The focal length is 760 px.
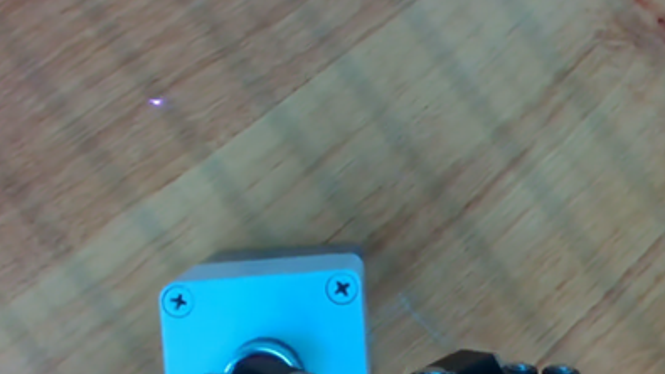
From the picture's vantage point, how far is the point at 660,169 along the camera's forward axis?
13.94 inches

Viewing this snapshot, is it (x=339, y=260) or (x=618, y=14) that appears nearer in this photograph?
(x=339, y=260)

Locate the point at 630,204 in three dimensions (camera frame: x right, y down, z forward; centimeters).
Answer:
(14.2, 0.8, 35.6)

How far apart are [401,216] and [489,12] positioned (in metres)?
0.105

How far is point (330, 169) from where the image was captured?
1.189ft

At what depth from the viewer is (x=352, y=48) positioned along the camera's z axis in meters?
0.359

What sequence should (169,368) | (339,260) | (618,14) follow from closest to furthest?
1. (169,368)
2. (339,260)
3. (618,14)

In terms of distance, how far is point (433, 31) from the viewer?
356mm

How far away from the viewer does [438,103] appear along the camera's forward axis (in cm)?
35.8

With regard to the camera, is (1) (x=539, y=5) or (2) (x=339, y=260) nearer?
(2) (x=339, y=260)

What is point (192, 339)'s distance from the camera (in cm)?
28.4

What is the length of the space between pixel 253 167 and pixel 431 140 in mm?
86

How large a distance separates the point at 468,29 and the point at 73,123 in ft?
0.632

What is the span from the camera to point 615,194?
0.356m

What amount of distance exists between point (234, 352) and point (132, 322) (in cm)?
11.1

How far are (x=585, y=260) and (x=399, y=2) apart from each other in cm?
15.1

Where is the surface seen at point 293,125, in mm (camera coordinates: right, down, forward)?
(-18, -29, 362)

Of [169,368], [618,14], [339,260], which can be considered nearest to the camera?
[169,368]

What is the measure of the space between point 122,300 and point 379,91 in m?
0.158

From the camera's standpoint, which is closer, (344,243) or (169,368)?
(169,368)

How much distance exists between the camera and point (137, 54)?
1.194ft

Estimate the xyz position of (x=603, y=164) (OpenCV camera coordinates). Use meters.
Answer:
(0.129, -0.011, 0.356)

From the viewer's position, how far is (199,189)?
36.6cm
